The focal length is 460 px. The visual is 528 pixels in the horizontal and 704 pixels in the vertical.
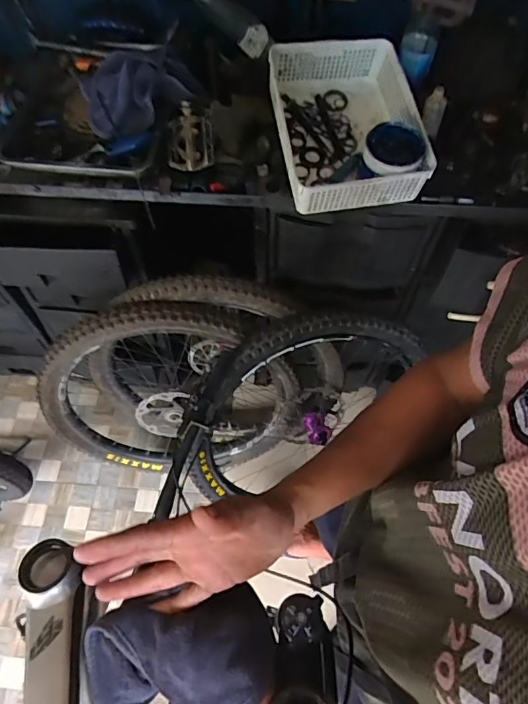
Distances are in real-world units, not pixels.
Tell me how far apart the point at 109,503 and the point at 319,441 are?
2.369ft

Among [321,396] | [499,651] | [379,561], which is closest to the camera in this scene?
[499,651]

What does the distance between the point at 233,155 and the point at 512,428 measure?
77.9 cm

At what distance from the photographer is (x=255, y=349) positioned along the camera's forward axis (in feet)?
3.308

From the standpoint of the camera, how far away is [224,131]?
869 millimetres

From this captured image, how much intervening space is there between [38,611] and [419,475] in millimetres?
381

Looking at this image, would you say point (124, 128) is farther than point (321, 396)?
No

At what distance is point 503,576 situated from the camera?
261 mm

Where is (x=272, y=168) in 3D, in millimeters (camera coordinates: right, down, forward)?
(17, -367, 923)

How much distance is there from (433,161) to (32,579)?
81.1 cm

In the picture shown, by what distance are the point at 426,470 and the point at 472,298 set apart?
630 mm

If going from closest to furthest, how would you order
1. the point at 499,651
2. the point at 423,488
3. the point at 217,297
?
the point at 499,651, the point at 423,488, the point at 217,297

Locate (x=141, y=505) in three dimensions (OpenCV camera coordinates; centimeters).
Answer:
(-38.4, 47.9, 144.4)

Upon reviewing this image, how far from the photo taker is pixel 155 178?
0.904m

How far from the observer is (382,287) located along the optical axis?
3.632 ft

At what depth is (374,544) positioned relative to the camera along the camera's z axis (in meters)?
0.447

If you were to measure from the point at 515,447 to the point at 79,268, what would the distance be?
1004 millimetres

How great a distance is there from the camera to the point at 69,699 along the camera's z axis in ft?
1.278

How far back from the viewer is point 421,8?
2.604 ft

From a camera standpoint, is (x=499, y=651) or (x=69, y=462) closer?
(x=499, y=651)

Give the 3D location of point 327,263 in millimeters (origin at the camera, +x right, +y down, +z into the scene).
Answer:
(146, -202, 1058)

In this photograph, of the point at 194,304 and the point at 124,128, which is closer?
the point at 124,128

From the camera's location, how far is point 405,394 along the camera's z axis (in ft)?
1.469
